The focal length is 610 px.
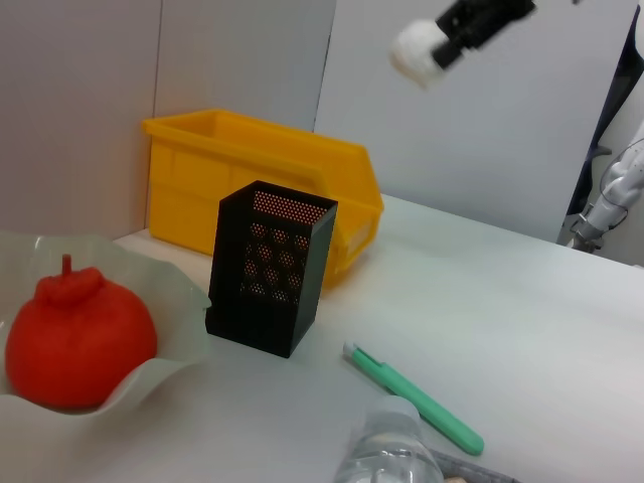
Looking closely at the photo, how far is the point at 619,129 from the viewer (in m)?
2.54

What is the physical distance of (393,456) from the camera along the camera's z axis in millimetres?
297

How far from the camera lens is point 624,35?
2.673 feet

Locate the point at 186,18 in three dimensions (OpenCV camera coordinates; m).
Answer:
(-0.127, -0.223, 0.612)

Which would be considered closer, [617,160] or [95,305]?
[95,305]

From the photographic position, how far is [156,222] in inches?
24.52

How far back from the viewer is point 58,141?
509 mm

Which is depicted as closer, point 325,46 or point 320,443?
point 320,443

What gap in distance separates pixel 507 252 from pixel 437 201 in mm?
192

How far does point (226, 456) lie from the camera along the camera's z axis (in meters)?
0.36

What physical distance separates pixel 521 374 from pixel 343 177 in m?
0.28

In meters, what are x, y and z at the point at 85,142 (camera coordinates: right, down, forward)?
(-0.200, -0.088, 0.536)

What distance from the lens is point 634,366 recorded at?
561 mm

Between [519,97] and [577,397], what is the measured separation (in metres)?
0.52

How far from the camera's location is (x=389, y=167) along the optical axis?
969mm

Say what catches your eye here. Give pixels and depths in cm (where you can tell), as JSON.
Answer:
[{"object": "trash can", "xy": [253, 171], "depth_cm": 55.9}, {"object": "pen holder", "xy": [270, 270], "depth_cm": 44.7}, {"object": "glue stick", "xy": [418, 396]}]

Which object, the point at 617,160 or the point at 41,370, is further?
the point at 617,160

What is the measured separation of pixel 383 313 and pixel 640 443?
0.23 meters
